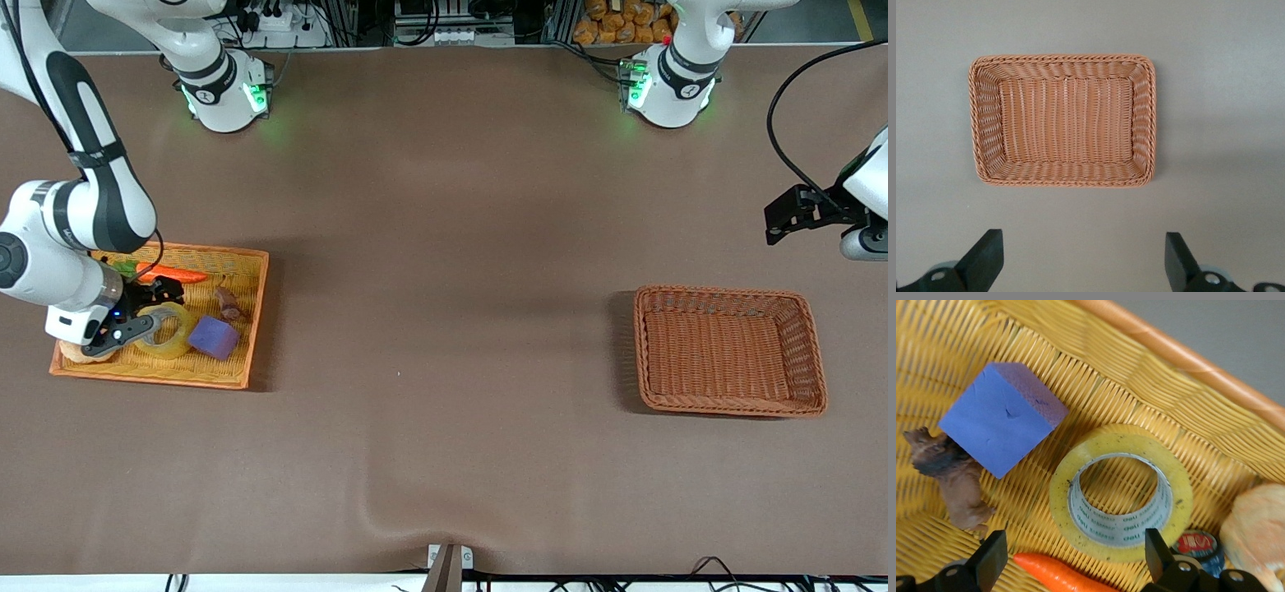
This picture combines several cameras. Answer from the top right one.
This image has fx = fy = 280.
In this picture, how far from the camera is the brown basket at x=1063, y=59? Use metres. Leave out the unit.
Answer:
0.500
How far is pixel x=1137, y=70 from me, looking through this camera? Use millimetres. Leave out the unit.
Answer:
514
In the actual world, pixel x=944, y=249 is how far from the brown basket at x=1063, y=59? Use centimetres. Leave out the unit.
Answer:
50.5
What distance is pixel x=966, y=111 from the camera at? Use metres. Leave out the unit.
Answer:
0.591
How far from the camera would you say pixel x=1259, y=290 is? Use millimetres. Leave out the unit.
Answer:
95
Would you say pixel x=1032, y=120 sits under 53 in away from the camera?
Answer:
yes
